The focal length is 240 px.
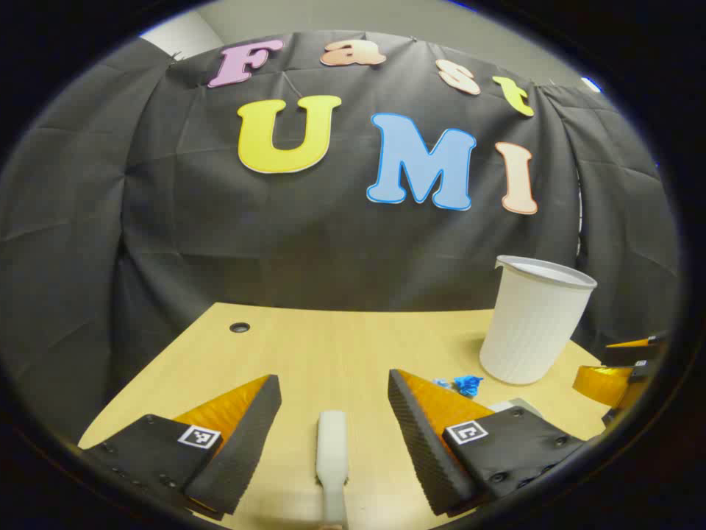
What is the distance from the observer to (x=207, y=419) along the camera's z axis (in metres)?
0.07

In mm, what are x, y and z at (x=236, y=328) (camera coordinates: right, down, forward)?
(-306, 193, 548)

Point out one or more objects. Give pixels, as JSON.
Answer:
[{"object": "small white broom", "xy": [332, 449]}]

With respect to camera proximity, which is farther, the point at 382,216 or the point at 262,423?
the point at 382,216

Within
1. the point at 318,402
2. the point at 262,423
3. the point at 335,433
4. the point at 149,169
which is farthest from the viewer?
the point at 149,169

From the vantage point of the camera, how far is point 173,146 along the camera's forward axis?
0.52 metres

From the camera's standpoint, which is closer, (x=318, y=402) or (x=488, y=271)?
(x=318, y=402)

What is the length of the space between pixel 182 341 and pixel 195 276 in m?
0.29

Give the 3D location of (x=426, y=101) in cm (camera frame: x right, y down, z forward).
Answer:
(26.2, -60.9, 56.9)

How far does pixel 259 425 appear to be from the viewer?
0.09 metres

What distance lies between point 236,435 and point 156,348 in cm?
98.7

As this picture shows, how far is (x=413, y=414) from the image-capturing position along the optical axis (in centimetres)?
8.6

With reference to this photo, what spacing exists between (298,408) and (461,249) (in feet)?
2.26

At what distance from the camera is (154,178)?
537 millimetres

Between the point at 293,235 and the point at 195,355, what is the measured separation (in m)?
0.45

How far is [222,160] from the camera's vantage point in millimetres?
572

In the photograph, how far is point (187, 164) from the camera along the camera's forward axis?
55.4 centimetres

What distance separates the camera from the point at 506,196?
671 millimetres
